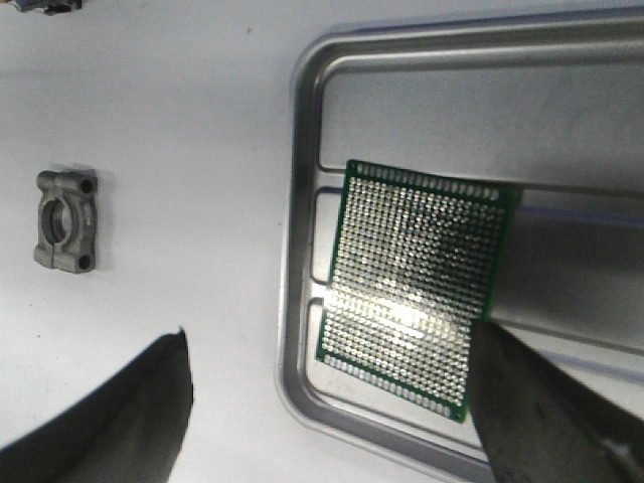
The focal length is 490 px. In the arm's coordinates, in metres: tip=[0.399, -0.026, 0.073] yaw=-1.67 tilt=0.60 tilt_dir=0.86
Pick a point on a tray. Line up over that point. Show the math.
Tray: at (528, 103)
Going straight down, the gripper lands at: (421, 316)
Error right in the picture ≈ 0.035 m
Error up in the picture ≈ 0.068 m
Picture right, in the arm's axes = (cos(yaw), sin(yaw)) = (cos(-1.67), sin(-1.67)) = (-0.099, -0.995)
Picture up, in the arm's axes = (-sin(yaw), cos(yaw)) = (0.995, -0.099)
Move = error right × picture right + error up × picture up = 0.035 × (-0.099, -0.995) + 0.068 × (0.995, -0.099) = (0.064, -0.042) m
Goal = tip + move = (0.399, -0.026) + (0.064, -0.042) = (0.463, -0.068) m
Length of the move = √(0.064² + (-0.042)²) = 0.077 m
Lined up before moving (within 0.02 m)? 0.077 ≥ 0.02, so no
